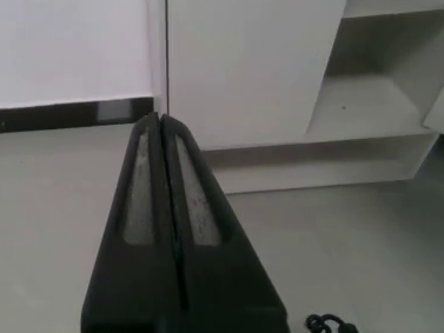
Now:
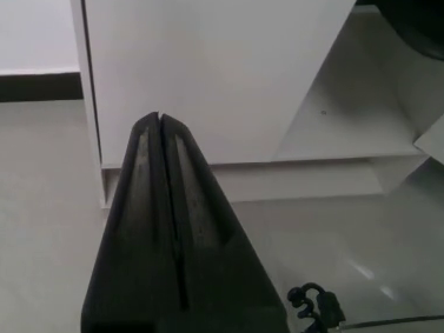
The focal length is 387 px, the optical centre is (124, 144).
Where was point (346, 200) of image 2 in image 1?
[376, 187]
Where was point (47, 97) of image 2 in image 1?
[111, 120]
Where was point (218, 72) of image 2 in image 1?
[259, 59]
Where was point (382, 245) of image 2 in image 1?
[413, 219]
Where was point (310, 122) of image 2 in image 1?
[333, 114]
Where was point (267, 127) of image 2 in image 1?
[299, 108]
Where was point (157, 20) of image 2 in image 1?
[216, 20]
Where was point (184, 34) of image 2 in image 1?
[234, 30]
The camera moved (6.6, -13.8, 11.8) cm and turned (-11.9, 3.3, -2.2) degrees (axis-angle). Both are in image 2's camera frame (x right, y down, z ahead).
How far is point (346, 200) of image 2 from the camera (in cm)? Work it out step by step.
In image 1: (376, 187)
Lens distortion: small
Corrected for the turn = (376, 187) rotated by (11.9, -3.3, 2.2) degrees = (344, 115)
Shift in y = 115 - 200 = -85 px
Pixels from centre = 115 - 144 = -29 px
Depth = (focal length * move down - pixels from centre * move ahead) / shift = (387 * (-13.8) - (-29) * 11.8) / (-85) = (-5340.6 - (-342.2)) / (-85) = -4998.4 / (-85) = 58.8 cm
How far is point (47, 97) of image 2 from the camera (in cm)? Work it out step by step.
In image 1: (111, 120)
Lens distortion: small
Corrected for the turn = (111, 120) rotated by (11.9, -3.3, 2.2) degrees = (90, 36)
Shift in y = 36 - 97 = -61 px
Pixels from centre = 36 - 144 = -108 px
Depth = (focal length * move down - pixels from centre * move ahead) / shift = (387 * (-13.8) - (-108) * 11.8) / (-61) = (-5340.6 - (-1274.4)) / (-61) = -4066.2 / (-61) = 66.7 cm
